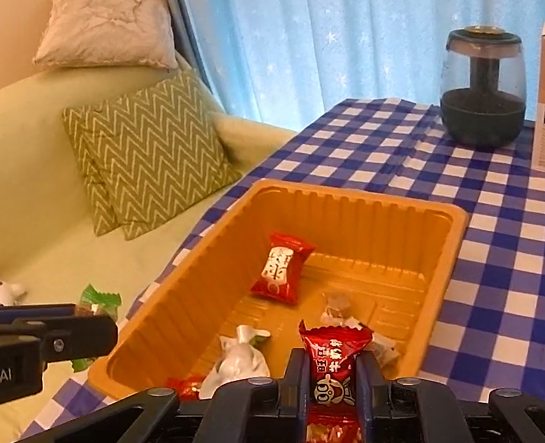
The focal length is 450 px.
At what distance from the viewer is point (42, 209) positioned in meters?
1.208

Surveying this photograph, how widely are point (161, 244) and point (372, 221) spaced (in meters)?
0.823

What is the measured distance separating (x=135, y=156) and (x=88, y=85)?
28.4 centimetres

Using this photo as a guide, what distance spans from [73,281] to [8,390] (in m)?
1.057

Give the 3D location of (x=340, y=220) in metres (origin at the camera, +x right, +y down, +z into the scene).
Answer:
(0.065, -0.001, 0.435)

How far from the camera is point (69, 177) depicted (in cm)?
124.0

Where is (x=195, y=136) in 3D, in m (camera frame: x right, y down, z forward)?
(-0.220, -0.240, 1.271)

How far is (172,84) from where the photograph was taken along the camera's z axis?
4.166 ft

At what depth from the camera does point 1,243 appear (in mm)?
1147

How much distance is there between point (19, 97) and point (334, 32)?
0.881 metres

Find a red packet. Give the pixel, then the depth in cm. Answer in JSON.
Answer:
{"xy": [280, 267], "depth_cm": 41.0}

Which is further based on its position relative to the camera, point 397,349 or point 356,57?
point 356,57

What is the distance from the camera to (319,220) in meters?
0.447

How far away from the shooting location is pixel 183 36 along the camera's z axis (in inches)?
56.58

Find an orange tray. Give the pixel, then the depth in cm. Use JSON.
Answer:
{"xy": [446, 257], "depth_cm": 33.3}

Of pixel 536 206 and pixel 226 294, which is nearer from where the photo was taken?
pixel 226 294

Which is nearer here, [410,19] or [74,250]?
[410,19]

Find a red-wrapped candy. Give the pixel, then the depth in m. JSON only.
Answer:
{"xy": [333, 367], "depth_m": 0.130}

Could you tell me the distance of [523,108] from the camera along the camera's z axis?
21.87 inches

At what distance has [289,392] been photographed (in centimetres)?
10.0

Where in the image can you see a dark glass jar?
[483, 87]
